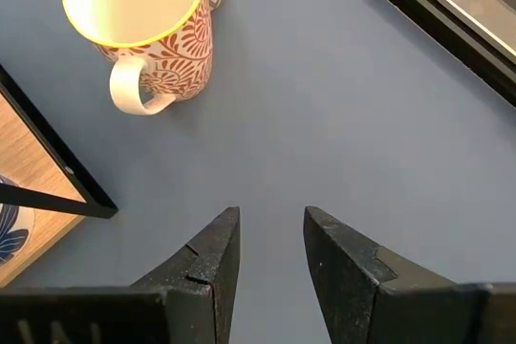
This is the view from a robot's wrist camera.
1. If the right side of the image is trimmed away right up to the gripper, is the orange-patterned mug near 151,43 removed?
no
2. To slide the orange-patterned mug near 151,43 to the nearest side edge of the photo, which way should it move, right or left?
left
